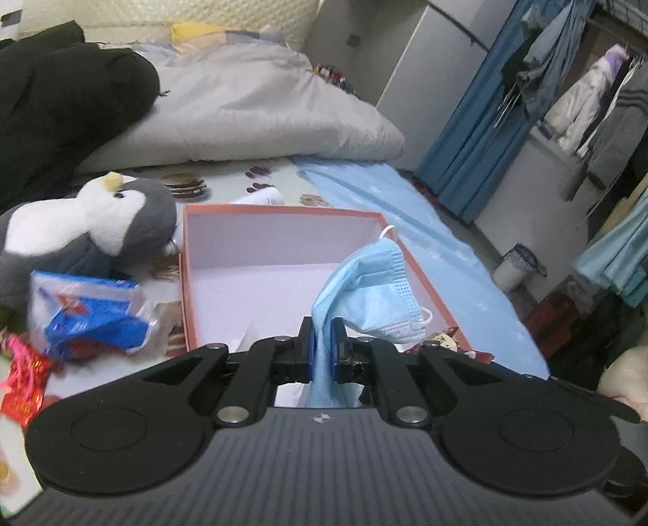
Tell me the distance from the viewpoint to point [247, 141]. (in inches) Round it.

23 inches

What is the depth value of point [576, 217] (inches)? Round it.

58 inches

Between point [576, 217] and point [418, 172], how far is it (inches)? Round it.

53 inches

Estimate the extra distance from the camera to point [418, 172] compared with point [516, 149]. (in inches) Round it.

24 inches

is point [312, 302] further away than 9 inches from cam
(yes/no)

yes

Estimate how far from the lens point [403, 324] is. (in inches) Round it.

7 inches

